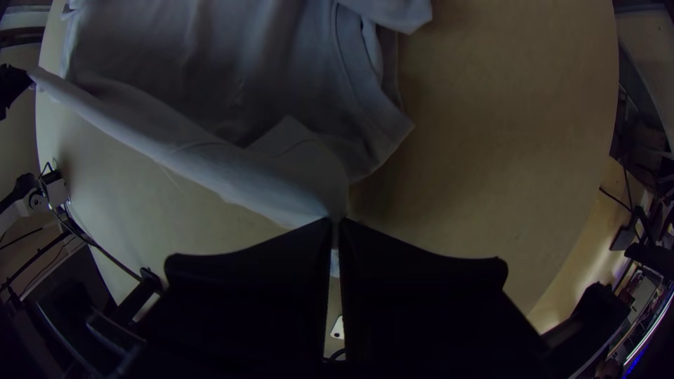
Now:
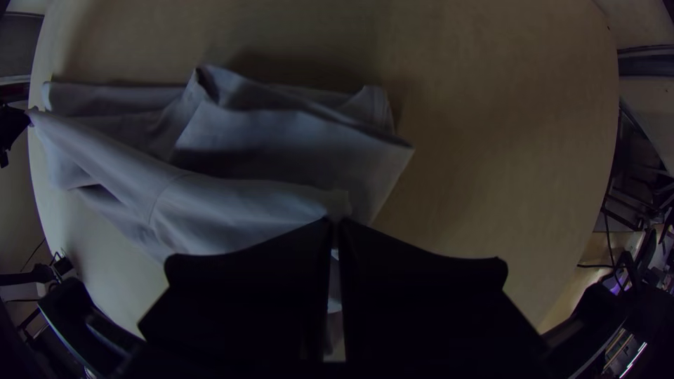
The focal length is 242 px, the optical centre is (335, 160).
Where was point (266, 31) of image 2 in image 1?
out of view
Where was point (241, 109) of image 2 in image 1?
out of view
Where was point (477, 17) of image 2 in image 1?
out of view
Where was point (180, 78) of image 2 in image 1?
out of view
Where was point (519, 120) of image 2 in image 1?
out of view
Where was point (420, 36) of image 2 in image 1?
out of view
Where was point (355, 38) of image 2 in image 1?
out of view
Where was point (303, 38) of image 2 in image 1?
out of view
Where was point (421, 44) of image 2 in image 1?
out of view
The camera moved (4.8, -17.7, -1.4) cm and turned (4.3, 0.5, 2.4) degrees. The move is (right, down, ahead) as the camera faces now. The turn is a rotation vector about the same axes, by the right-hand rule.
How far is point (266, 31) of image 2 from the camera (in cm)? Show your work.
Same point in image 1: out of view, so can't triangulate
Estimated depth: about 14.9 cm
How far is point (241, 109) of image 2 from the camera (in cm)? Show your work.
Same point in image 1: out of view, so can't triangulate
Estimated depth: about 12.5 cm
